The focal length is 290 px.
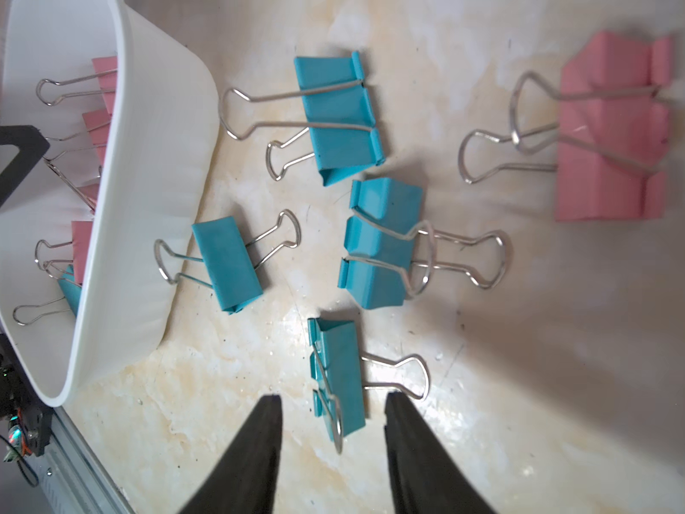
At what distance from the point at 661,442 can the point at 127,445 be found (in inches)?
14.58

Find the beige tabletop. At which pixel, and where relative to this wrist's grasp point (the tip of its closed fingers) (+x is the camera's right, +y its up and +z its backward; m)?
[539,356], offset (0.080, 0.013, -0.020)

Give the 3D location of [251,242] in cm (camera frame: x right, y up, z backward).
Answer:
(-5.8, 0.9, -17.9)

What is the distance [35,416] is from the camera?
349mm

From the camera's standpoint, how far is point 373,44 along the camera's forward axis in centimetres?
13.8

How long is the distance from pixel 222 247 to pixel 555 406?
171 mm

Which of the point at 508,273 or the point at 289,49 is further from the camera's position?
the point at 289,49

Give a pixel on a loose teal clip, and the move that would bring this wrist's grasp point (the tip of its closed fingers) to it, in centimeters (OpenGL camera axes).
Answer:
(338,374), offset (0.2, -0.3, -4.4)

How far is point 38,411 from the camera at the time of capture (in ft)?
1.12

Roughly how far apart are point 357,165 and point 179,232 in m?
0.13

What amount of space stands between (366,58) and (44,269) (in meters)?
0.31

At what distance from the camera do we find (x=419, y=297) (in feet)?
0.45

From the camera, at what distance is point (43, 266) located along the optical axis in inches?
9.51

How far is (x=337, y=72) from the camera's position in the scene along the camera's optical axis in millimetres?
133

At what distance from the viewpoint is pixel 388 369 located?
144 mm

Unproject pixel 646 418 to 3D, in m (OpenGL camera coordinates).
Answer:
(0.103, -0.051, -0.103)

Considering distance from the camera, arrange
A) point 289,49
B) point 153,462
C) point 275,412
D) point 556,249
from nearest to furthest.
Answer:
point 275,412, point 556,249, point 289,49, point 153,462

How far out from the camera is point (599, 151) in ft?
0.29

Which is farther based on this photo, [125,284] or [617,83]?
[125,284]
